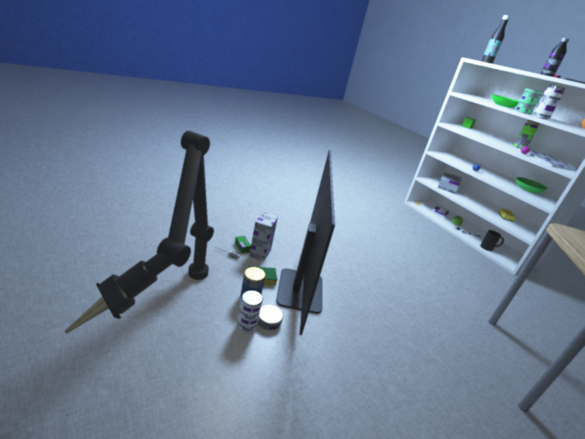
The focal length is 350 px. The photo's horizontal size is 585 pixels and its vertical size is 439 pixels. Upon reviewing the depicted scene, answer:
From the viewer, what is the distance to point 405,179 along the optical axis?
2.751m

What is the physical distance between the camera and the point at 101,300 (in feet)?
2.704

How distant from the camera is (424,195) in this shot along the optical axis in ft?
7.799

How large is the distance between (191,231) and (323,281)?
0.561 metres

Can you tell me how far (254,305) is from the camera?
3.441 feet

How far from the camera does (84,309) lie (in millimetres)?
1059

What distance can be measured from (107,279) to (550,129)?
210.9 cm

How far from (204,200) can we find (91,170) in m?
1.084

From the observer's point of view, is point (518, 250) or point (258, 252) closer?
point (258, 252)

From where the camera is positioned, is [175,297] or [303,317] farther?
[175,297]

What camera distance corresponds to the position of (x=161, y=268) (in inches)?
33.35

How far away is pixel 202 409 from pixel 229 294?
0.425m

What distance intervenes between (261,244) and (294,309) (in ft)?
1.015

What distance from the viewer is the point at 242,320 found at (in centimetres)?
108.1

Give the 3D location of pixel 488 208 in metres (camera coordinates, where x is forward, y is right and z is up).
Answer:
(1.997, 1.117, 0.065)

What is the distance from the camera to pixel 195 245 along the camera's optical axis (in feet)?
4.001

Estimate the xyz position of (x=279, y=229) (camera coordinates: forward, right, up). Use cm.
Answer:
(170.0, -6.2, -4.8)

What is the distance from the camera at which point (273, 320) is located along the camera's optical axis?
1.128 meters

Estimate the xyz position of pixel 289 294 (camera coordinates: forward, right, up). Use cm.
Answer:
(128.9, -1.2, -27.6)

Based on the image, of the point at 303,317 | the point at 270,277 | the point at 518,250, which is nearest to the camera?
the point at 303,317

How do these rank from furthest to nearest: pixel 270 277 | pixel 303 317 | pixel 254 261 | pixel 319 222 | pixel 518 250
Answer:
pixel 518 250 → pixel 254 261 → pixel 270 277 → pixel 319 222 → pixel 303 317

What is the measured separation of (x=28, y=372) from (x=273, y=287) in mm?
748

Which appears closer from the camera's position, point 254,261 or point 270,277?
point 270,277
